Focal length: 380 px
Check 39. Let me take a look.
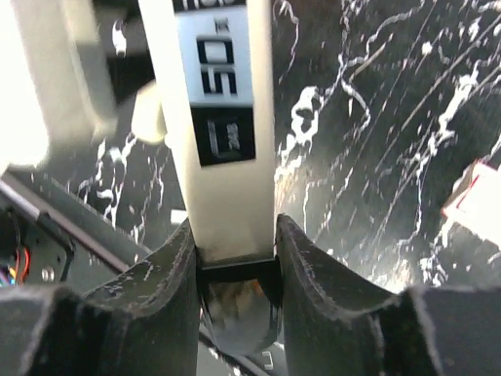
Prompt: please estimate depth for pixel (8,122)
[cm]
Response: 7.7cm

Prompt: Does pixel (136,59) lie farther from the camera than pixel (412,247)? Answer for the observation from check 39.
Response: no

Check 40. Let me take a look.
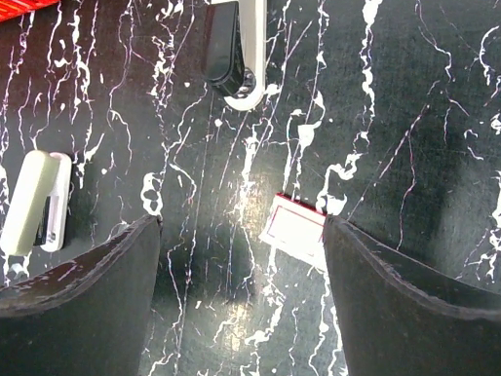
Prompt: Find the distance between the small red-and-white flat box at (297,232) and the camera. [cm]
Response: 30.3cm

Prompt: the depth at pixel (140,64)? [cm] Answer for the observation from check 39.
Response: 16.8cm

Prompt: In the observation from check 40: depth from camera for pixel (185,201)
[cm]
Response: 35.4cm

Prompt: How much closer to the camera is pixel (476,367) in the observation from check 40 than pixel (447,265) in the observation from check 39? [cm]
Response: 20.7cm

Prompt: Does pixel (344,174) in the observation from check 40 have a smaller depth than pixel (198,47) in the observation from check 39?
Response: no

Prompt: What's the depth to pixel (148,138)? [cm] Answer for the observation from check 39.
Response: 30.9cm

